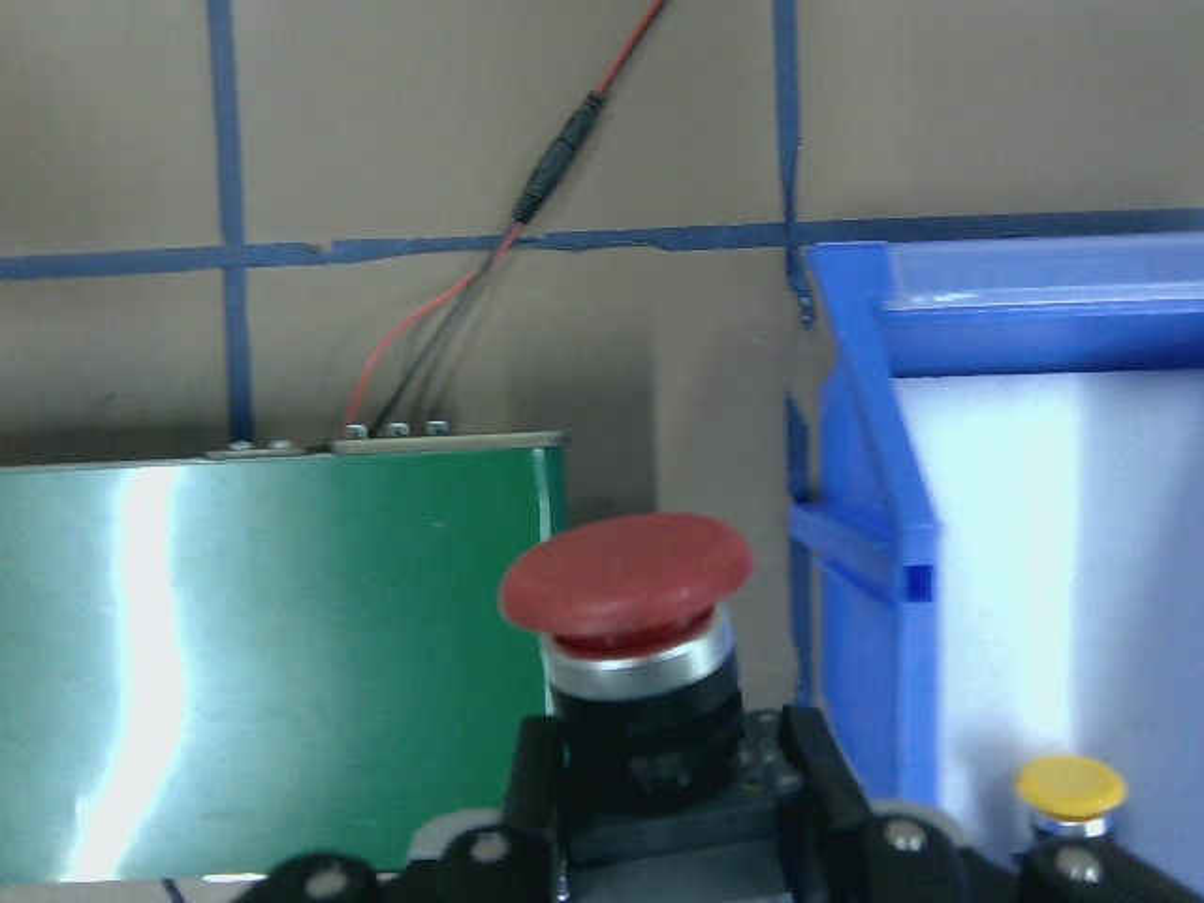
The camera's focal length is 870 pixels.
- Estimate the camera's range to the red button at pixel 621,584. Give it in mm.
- 137 mm.
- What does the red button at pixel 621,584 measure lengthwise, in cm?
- 4.2 cm.
